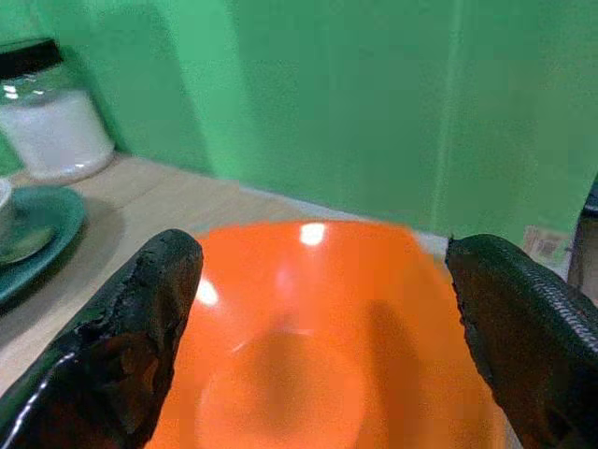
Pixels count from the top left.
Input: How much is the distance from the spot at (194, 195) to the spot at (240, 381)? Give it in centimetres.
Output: 24.0 cm
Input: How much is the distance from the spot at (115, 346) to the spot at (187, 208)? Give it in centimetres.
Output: 33.1 cm
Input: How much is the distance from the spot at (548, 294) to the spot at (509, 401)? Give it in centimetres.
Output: 2.4 cm
